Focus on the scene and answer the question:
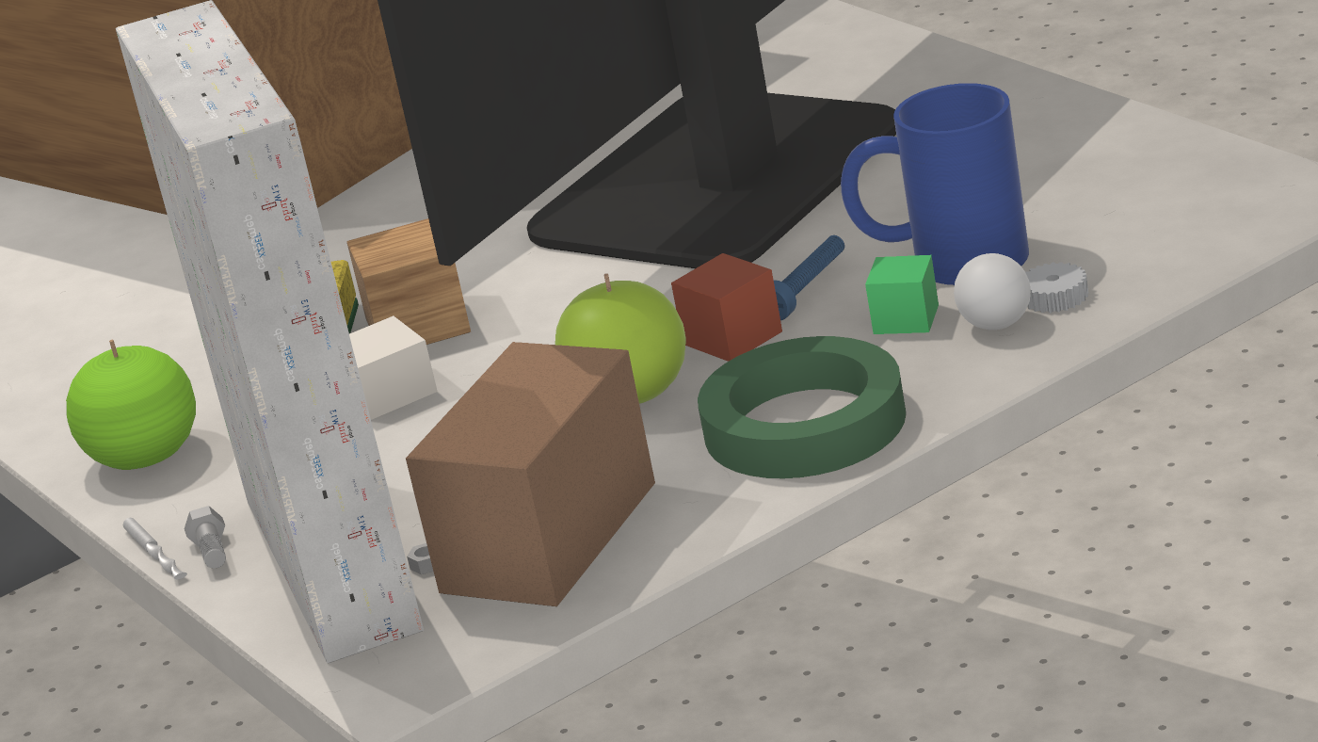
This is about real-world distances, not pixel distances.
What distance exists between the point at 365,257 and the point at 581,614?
0.36 m

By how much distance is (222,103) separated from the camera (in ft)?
4.75

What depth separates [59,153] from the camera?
6.925ft

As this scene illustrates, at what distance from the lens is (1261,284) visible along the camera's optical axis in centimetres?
173.9

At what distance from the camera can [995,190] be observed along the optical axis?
1753 mm

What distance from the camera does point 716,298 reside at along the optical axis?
1.73 m

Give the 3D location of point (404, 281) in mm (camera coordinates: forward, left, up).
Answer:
(1807, 150, 53)

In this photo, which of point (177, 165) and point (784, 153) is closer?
point (177, 165)

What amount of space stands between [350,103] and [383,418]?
0.35 m

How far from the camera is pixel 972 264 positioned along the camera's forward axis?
5.606ft

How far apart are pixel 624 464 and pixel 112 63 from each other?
0.59 metres

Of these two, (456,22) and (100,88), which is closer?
(456,22)

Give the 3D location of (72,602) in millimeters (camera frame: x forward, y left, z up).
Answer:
(3199, 611, -241)

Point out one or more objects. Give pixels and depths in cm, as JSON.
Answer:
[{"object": "bolt", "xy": [207, 535], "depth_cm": 164.6}, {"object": "monitor", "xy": [581, 86], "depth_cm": 181.3}]

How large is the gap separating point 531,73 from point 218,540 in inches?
13.13

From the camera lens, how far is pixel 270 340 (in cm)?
145.8

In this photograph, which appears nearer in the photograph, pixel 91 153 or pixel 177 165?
pixel 177 165

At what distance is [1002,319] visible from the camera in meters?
1.70
